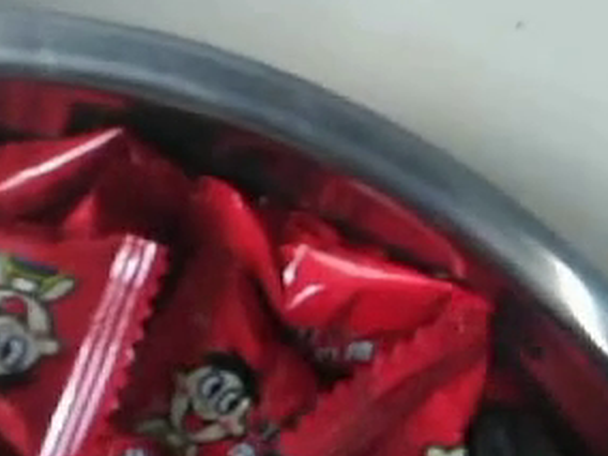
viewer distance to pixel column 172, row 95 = 5.4 inches.
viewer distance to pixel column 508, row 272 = 5.4 inches.
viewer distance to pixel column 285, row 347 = 6.0 inches.
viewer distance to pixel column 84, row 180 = 5.9 inches.
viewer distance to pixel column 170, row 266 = 5.9 inches.
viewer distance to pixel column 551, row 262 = 5.4 inches.
